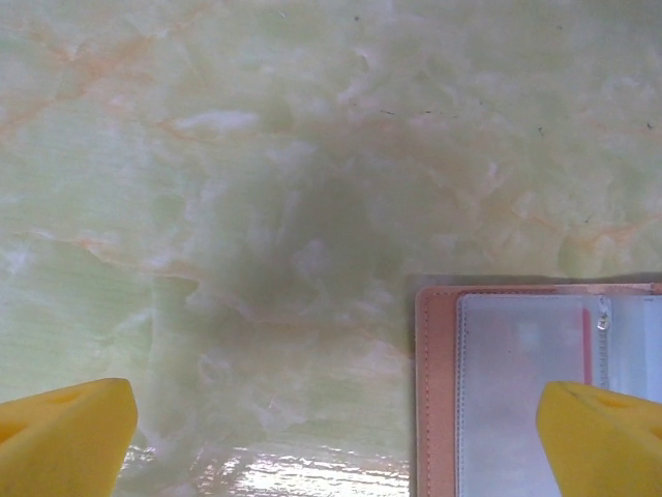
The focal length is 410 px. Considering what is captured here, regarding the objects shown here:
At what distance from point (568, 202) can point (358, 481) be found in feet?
0.467

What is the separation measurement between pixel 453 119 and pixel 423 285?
6.9cm

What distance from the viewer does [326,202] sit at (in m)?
0.157

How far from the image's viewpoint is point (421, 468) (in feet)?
0.514

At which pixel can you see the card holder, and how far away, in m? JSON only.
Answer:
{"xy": [522, 382], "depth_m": 0.157}

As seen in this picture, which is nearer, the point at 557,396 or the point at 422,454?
the point at 557,396

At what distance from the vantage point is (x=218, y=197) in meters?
0.152

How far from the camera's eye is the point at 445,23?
6.64 inches

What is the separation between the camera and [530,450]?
0.157 meters

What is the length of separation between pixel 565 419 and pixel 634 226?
13.4cm

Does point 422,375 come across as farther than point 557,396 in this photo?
Yes

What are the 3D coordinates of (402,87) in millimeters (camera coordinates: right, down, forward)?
(29, -65, 164)

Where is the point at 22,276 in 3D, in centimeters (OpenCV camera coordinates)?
(-10.8, 1.0, 14.1)

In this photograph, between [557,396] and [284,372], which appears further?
[284,372]

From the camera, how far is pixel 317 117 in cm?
15.9

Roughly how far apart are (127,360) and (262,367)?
0.157ft

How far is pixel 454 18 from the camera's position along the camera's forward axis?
16.9 centimetres

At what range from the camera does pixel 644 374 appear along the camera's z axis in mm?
165
